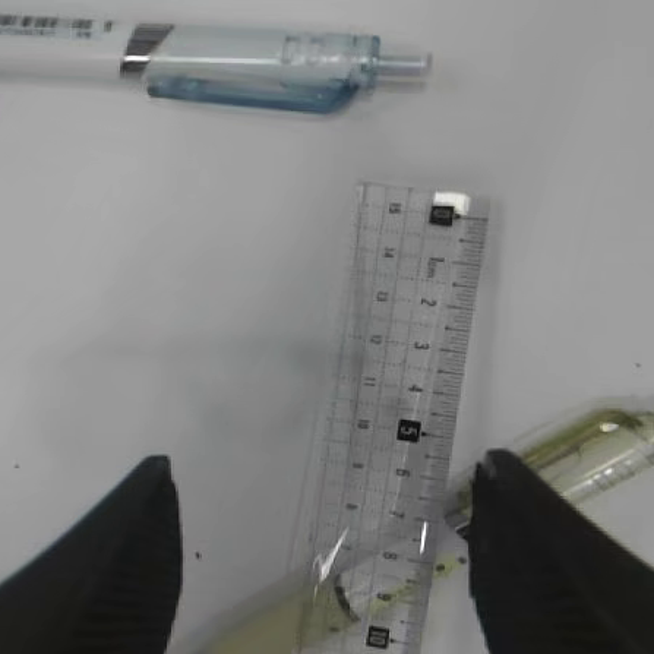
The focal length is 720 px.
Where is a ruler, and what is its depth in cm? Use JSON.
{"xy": [389, 420], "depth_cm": 17.1}
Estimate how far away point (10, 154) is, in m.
0.165
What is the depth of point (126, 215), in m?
0.167
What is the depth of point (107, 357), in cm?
17.4
